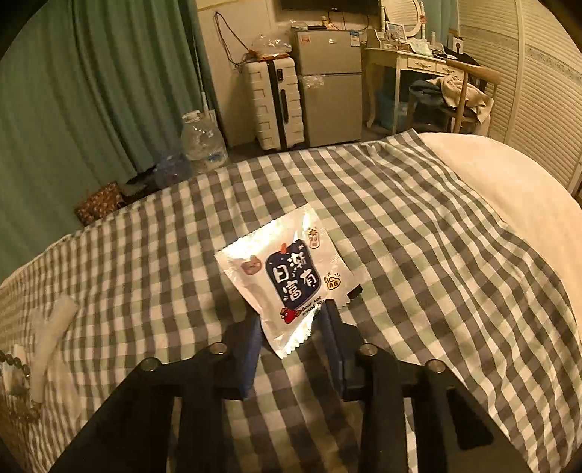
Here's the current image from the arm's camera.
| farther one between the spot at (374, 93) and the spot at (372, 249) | the spot at (374, 93) |
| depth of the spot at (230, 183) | 0.194 metres |
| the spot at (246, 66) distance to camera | 1.051 metres |
